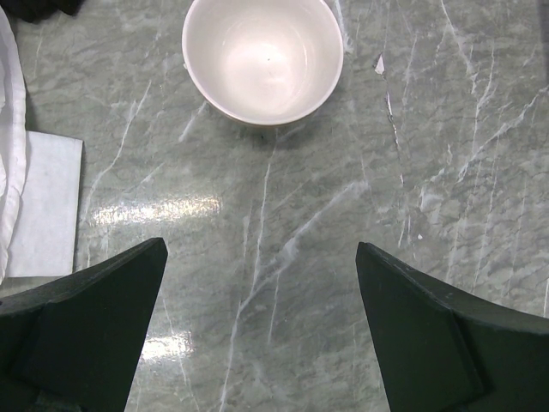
Check the photo: how much farther is the surface at column 262, row 228 than the surface at column 24, row 361? Use cm. Answer in JSON.
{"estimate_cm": 22.0}

please estimate depth for the surface at column 340, row 245
Use cm. Answer in JSON.
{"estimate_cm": 29.5}

Give the depth of the surface at column 192, row 287 relative to the camera. Use cm. Answer in JSON.
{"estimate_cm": 27.5}

How far is the surface at column 344, row 183 from where the picture was taken? Use cm. Answer in JSON.
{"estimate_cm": 30.0}

